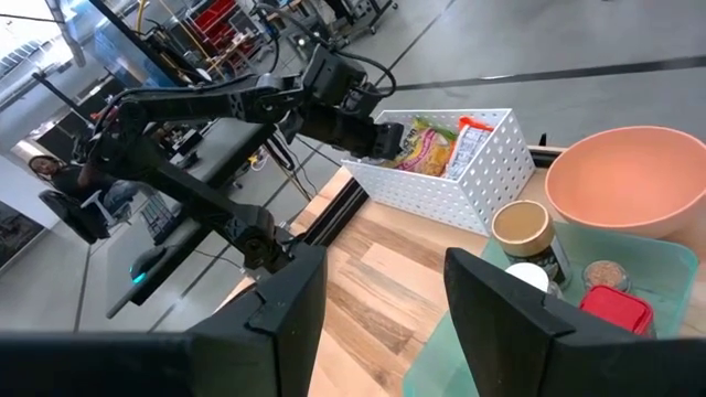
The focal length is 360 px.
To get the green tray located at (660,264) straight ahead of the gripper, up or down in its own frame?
You'd move down.

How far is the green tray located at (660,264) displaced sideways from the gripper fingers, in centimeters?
Looks like 29.1 cm right.

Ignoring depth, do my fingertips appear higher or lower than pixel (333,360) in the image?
The fingertips are higher in the image.

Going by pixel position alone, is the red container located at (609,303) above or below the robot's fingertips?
The red container located at (609,303) appears below the robot's fingertips in the image.

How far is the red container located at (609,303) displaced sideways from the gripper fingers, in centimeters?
Looks like 21.1 cm right.

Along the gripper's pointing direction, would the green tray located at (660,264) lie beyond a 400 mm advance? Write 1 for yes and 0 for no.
0

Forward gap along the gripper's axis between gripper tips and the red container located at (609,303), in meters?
Roughly 0.164 m.

